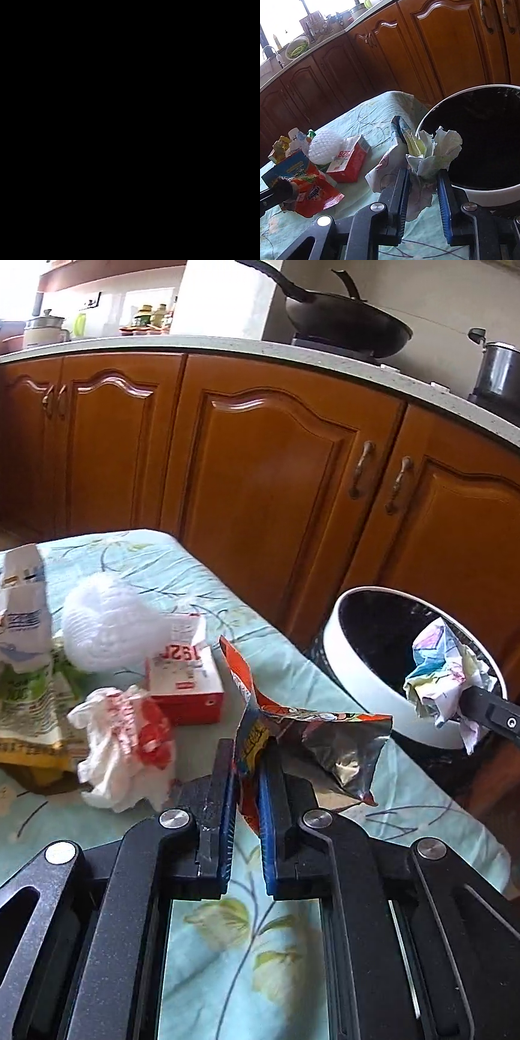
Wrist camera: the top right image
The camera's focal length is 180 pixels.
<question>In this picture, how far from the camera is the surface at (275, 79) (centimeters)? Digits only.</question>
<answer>123.9</answer>
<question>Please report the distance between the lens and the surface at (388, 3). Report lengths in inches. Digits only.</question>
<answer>26.5</answer>
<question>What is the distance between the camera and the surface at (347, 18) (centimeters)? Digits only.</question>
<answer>159.2</answer>
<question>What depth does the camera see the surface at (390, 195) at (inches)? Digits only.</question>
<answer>3.7</answer>
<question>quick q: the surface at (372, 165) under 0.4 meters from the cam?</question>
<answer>Yes.</answer>
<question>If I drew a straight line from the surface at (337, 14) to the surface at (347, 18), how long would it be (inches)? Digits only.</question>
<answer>5.3</answer>
